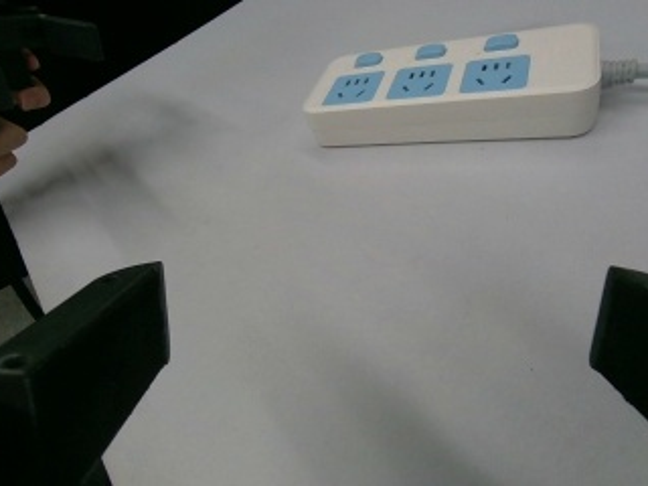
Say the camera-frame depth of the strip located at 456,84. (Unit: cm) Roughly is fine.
The strip located at 456,84 sits about 24 centimeters away.
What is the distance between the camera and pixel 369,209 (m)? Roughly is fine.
0.24 meters, roughly.
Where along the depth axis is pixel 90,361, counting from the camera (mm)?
Pixel 90,361 sits about 69 millimeters away.
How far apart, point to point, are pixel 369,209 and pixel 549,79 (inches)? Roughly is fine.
~4 inches
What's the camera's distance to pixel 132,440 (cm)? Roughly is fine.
It's about 20 centimeters away.
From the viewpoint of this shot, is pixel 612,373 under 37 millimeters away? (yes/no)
no
